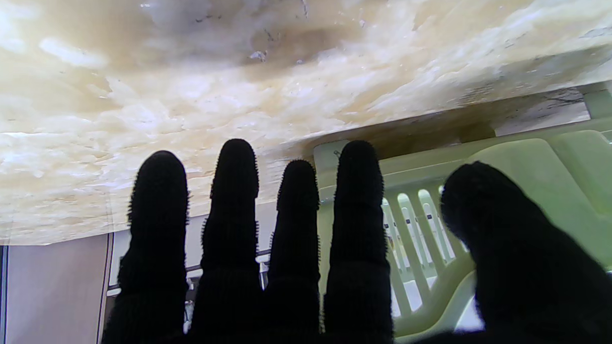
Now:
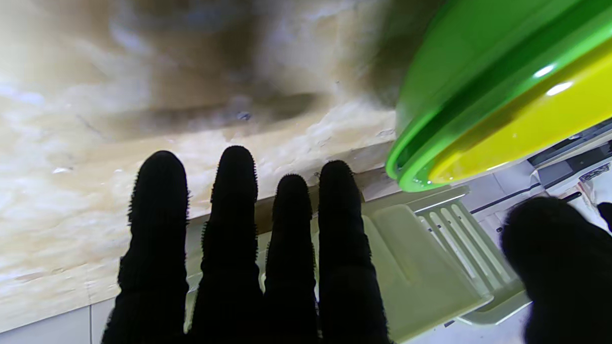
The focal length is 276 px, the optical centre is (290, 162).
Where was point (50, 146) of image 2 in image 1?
[260, 22]
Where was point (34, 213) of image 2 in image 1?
[218, 107]
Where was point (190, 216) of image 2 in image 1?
[329, 130]
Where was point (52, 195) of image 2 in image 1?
[237, 87]
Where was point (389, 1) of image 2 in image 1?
out of view
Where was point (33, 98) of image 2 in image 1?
out of view
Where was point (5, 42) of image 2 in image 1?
out of view
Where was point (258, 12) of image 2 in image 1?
out of view
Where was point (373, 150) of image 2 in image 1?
[561, 60]
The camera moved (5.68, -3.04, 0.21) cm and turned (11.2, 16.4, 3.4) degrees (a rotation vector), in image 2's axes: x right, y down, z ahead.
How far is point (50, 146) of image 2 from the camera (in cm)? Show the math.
Match in image 1: (260, 22)
Lens distortion: small
Without the rotation = (260, 22) rotated by (-11.2, -16.4, -3.4) degrees = (174, 81)
Parallax in x = 174 - 50 = 124 px
Pixels from centre = 174 - 290 = -116 px
Depth = (focal length · move right - pixels from centre · move ahead) / parallax = (276 · 5.68 - (-116) · 0.21) / 124 = (1567.68 - (-24.36)) / 124 = 1592.04 / 124 = 12.8 cm
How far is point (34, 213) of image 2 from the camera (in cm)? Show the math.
Match in image 1: (218, 107)
Lens distortion: small
Without the rotation = (218, 107) rotated by (-11.2, -16.4, -3.4) degrees = (124, 166)
Parallax in x = 124 - 34 = 90 px
Pixels from centre = 124 - 290 = -166 px
Depth = (focal length · move right - pixels from centre · move ahead) / parallax = (276 · 5.68 - (-166) · 0.21) / 90 = (1567.68 - (-34.86)) / 90 = 1602.54 / 90 = 17.8 cm
